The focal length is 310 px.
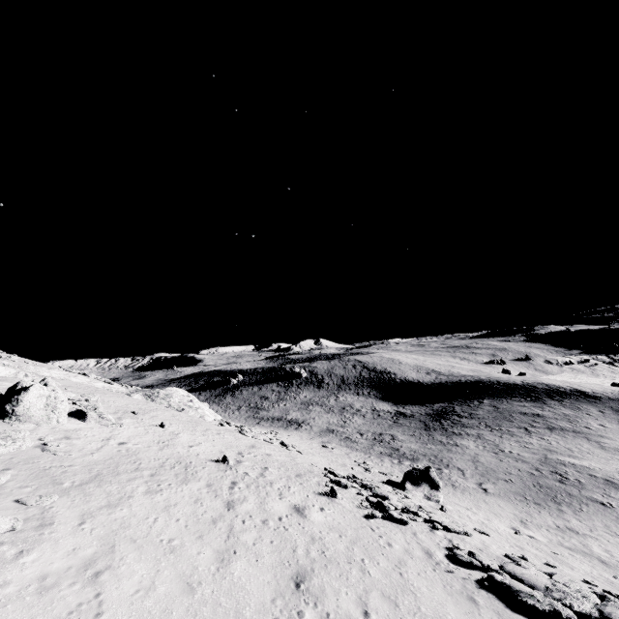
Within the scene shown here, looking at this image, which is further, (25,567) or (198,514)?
(198,514)

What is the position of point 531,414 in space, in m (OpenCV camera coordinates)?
(37.90, 17.92, 52.84)

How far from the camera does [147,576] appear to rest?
8695mm

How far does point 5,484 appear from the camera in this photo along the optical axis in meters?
11.4

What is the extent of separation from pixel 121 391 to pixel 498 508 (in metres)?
37.3

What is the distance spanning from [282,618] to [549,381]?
83.6m

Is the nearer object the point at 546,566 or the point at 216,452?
the point at 546,566

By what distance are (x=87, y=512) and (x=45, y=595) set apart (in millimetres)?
3871

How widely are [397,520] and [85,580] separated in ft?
43.7

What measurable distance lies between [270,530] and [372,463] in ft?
84.0

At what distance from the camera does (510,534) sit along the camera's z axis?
19.3 meters

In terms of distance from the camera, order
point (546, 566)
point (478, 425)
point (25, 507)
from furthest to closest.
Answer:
point (478, 425), point (546, 566), point (25, 507)

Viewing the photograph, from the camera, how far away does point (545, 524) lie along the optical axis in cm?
2188

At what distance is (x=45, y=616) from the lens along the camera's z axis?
6.93 metres

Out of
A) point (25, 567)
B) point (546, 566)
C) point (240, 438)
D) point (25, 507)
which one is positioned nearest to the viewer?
point (25, 567)

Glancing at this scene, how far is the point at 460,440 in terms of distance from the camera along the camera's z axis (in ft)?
143

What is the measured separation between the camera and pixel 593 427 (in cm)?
4609

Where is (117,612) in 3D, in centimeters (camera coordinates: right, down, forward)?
(-459, 726, 741)

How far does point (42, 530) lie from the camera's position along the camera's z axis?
9.53 meters

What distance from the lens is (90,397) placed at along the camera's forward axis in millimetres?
26031

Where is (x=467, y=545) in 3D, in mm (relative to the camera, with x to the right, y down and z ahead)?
(7417, 11045, 14516)

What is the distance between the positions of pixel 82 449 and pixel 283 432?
4106 cm

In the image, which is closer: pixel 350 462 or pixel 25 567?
pixel 25 567
